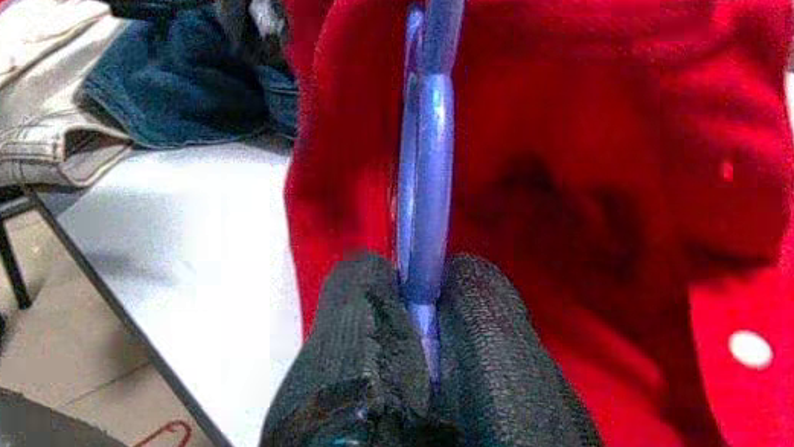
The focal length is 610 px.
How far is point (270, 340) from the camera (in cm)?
29.6
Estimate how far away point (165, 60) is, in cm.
44.0
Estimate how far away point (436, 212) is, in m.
0.082
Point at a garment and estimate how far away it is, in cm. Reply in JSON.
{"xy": [169, 80], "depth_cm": 43.3}
